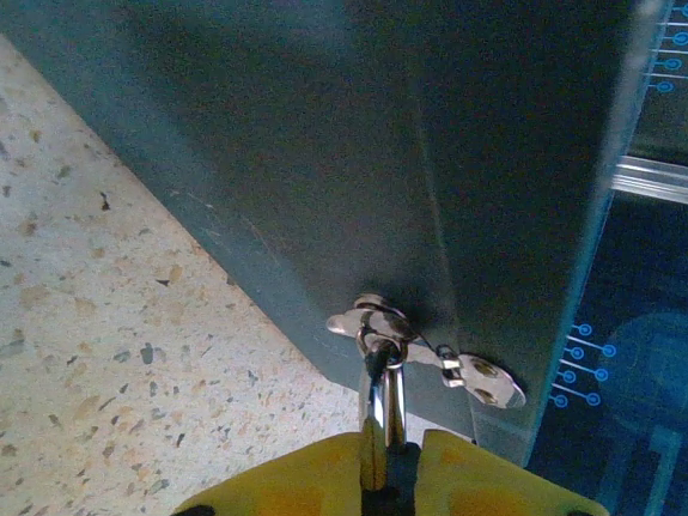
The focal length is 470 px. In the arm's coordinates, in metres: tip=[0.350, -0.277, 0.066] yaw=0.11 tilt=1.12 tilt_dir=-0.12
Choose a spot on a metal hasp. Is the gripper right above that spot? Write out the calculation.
Metal hasp: at (479, 377)
Where the gripper would land: (192, 366)
Gap right in the picture ≈ 0.012 m
Gap up in the picture ≈ 0.019 m (as if seen from straight overhead; perspective puts the point's pixel below the landing spot)
Picture right, in the arm's axes = (cos(yaw), sin(yaw)) = (cos(0.11), sin(0.11)) = (0.994, 0.110)
Picture up, in the arm's axes = (-sin(yaw), cos(yaw)) = (-0.110, 0.994)
Move = gap right * picture right + gap up * picture up = 0.012 * (0.994, 0.110) + 0.019 * (-0.110, 0.994) = (0.010, 0.020) m
New position = tip + move = (0.350, -0.277) + (0.010, 0.020) = (0.360, -0.257) m
Distance to move = sqrt(0.010^2 + 0.020^2) = 0.022 m
Lined up (within 0.02 m)? 0.022 >= 0.02, so no
